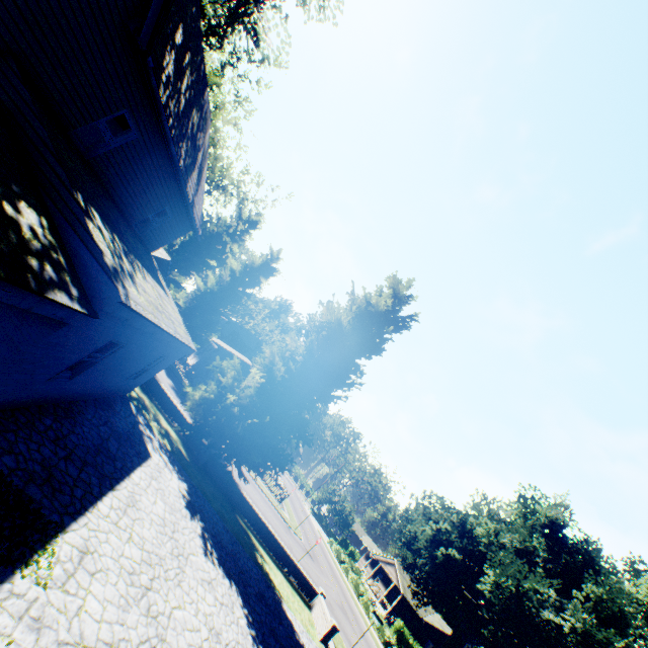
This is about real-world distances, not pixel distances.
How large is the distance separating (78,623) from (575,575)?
42.5 meters

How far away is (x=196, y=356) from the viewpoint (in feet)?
124

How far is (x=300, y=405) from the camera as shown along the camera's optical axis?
693 inches

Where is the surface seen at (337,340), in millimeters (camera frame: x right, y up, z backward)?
(798, -976, -18922)

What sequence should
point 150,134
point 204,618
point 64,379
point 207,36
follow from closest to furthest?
point 64,379 → point 204,618 → point 150,134 → point 207,36

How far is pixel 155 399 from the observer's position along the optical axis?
17.7 metres

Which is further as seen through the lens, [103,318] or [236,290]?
[236,290]

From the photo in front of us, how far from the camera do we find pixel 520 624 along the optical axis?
26.6 metres

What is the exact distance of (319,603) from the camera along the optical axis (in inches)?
689

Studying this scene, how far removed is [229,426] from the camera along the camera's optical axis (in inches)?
616

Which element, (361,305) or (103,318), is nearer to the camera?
(103,318)

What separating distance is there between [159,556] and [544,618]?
1233 inches

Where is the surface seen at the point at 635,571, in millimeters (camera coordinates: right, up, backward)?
(27492, -21859, -28609)

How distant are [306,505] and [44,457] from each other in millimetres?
62636

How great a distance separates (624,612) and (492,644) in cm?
1058

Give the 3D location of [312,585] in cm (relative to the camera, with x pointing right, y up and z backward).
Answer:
(-65, -1459, -1806)

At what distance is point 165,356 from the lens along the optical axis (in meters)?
12.9

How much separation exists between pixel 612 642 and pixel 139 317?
126 ft

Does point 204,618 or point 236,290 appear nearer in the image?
point 204,618

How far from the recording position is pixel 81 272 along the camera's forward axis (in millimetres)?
5770

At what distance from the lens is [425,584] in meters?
37.5

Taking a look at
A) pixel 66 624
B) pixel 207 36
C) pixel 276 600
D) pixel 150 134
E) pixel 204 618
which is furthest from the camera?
pixel 207 36

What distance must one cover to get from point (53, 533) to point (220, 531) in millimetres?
8952
